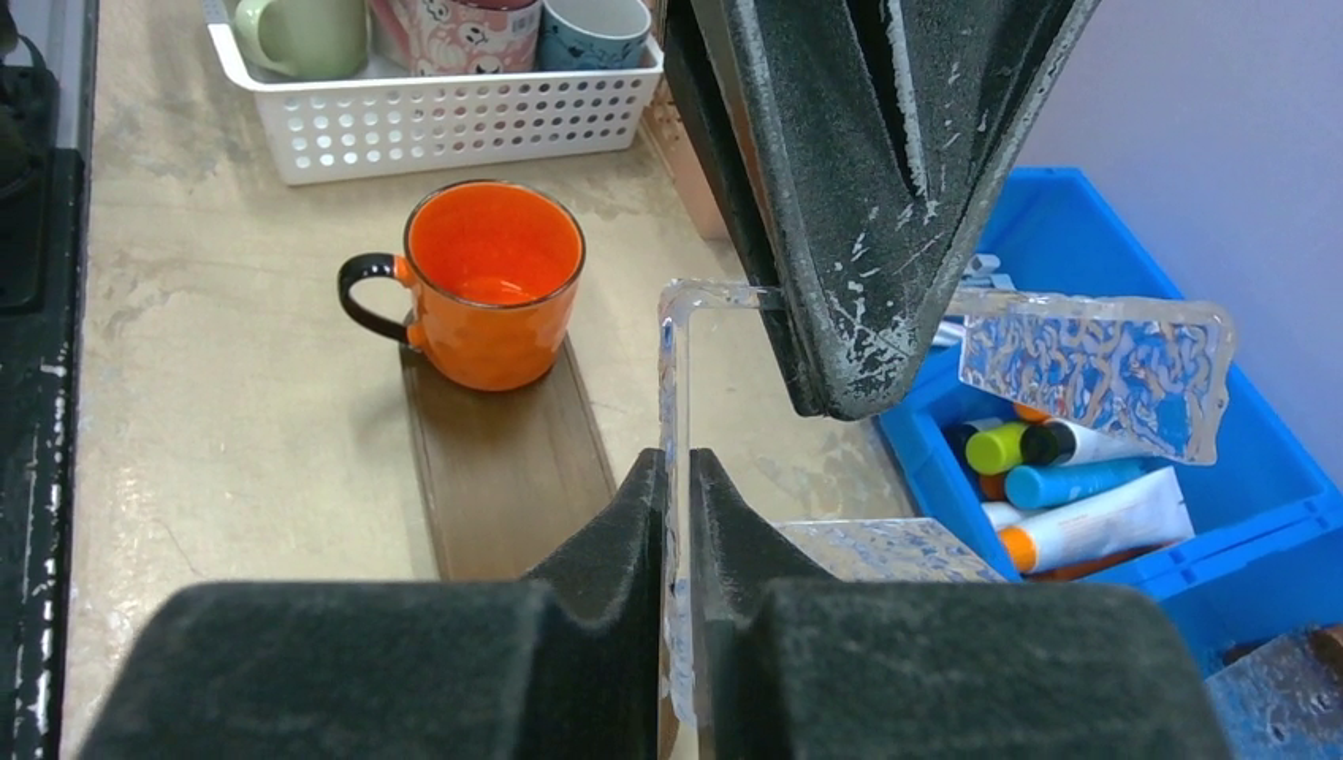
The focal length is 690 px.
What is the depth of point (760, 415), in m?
0.478
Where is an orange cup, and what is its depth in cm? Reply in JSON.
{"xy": [486, 269], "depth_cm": 40.9}
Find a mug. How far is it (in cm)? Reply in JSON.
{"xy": [594, 30], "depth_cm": 52.2}
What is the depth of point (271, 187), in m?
0.464
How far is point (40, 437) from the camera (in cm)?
34.1
